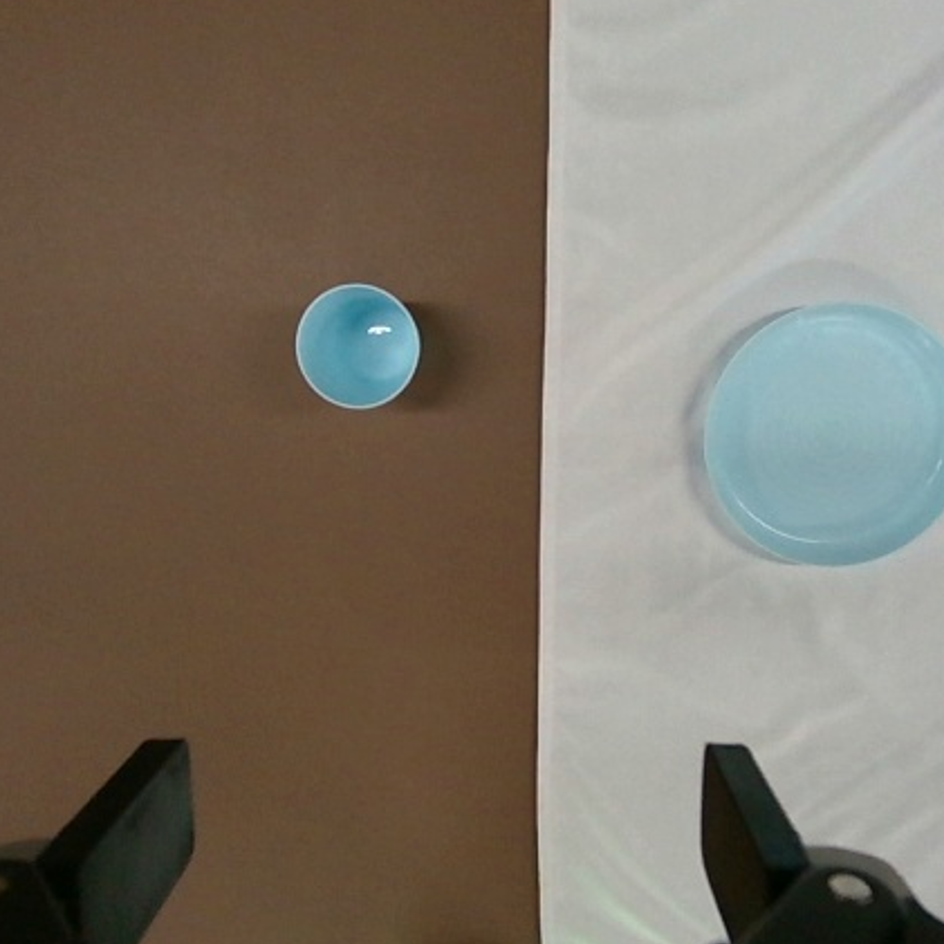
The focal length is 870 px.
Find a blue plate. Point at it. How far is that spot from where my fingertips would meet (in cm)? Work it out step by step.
Where the fingertips would meet: pixel (445, 793), depth ≈ 16.4 cm
Blue plate: pixel (839, 433), depth ≈ 61.0 cm
Ahead = object depth − fingertip depth = 61.0 − 16.4 = 44.6 cm
Right of the fingertips ≈ 24.9 cm
Down from the fingertips ≈ -8.4 cm
Straight-line distance = √(ahead² + right² + down²) = √(44.6² + 24.9² + (-8.4)²) = 51.8 cm
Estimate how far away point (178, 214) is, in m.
0.61
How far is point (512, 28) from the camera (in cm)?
58.0
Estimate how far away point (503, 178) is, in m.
0.60
